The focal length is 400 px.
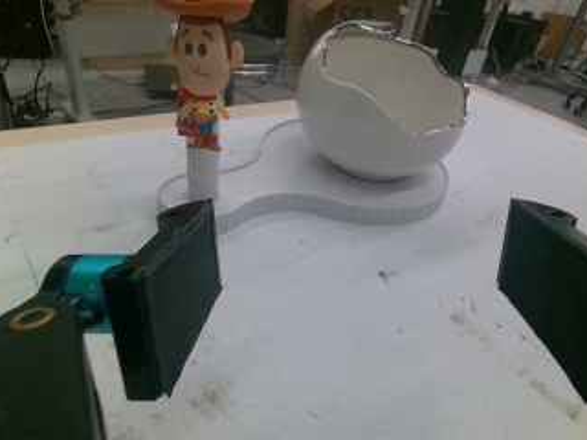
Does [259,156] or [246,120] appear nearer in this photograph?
[259,156]

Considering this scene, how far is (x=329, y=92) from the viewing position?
276 mm

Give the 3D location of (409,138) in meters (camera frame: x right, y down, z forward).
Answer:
(0.081, -0.057, 0.271)

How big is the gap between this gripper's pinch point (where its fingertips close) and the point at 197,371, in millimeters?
113

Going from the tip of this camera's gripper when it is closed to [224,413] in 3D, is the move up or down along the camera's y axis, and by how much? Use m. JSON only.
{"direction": "down", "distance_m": 0.074}

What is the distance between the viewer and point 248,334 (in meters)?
0.204

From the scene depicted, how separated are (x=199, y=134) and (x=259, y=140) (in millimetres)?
163

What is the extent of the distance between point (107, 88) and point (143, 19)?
541 millimetres

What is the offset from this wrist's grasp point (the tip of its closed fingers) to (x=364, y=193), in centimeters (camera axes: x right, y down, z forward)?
(3.7, -2.8, 19.6)

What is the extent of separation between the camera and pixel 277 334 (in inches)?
8.10

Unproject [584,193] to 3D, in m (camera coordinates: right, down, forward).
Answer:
(0.313, -0.029, 0.402)

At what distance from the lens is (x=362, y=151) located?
0.287 meters

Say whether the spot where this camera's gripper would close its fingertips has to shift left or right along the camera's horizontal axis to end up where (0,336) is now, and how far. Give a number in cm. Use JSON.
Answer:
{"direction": "left", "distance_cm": 6.1}

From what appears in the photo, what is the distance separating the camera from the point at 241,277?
0.236 metres

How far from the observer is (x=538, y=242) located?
0.281ft

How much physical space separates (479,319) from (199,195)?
19.4cm

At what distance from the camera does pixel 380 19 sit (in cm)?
238.4

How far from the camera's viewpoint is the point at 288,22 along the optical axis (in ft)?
8.147

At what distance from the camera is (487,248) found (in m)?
0.294

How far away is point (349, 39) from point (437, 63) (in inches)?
3.19

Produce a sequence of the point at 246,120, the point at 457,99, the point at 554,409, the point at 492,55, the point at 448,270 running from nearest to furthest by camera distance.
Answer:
1. the point at 554,409
2. the point at 448,270
3. the point at 457,99
4. the point at 246,120
5. the point at 492,55

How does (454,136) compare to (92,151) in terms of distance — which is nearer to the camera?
(454,136)

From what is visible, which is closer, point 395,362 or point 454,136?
point 395,362

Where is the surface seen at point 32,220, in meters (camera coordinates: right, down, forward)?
(-0.159, 0.001, 0.256)

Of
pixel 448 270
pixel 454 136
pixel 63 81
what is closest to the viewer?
pixel 448 270

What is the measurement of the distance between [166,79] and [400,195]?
6.880ft

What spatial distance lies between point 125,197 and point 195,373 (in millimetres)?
153
